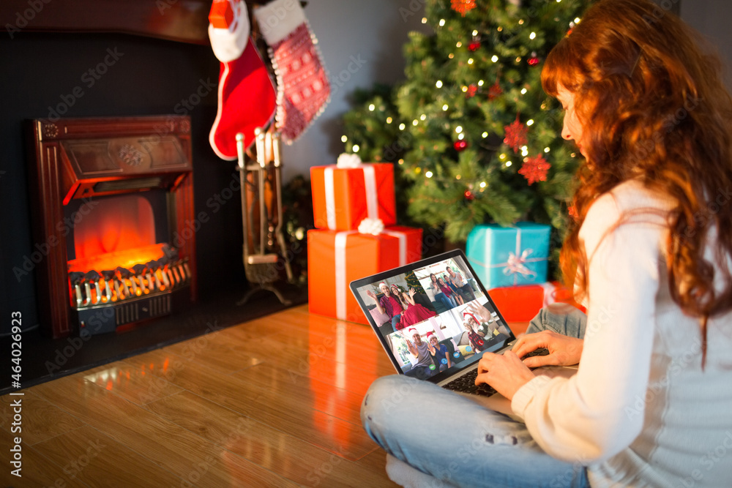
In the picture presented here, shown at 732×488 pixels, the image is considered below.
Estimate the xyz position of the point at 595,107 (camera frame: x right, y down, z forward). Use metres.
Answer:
(0.33, -0.20, 0.90)

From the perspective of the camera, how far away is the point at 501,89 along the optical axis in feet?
9.17

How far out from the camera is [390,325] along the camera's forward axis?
1.37 metres

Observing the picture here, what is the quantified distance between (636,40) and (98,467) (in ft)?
5.08

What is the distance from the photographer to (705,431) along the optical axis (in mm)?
892

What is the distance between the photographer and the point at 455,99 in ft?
9.36

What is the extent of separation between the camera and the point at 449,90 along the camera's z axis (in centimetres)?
289

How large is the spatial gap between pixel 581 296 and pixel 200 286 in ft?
8.23

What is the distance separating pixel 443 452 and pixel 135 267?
2015 mm

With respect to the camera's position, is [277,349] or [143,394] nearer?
[143,394]

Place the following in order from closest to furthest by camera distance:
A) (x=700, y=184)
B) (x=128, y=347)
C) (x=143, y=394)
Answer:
(x=700, y=184) → (x=143, y=394) → (x=128, y=347)

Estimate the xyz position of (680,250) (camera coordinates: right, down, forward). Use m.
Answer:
(0.40, 0.01, 0.79)

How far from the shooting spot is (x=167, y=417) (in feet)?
6.15

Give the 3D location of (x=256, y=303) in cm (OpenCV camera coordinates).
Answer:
(-53, 29, 302)

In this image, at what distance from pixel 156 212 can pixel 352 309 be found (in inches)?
40.2

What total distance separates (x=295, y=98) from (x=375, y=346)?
1.37 metres

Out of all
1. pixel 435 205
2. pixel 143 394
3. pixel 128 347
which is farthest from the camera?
pixel 435 205

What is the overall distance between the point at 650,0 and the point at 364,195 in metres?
1.95

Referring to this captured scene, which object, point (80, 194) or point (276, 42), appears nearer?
point (80, 194)

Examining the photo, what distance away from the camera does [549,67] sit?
100cm

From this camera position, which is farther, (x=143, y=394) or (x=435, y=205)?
(x=435, y=205)

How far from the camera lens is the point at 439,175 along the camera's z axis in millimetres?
2910

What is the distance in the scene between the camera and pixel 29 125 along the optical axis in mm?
2377
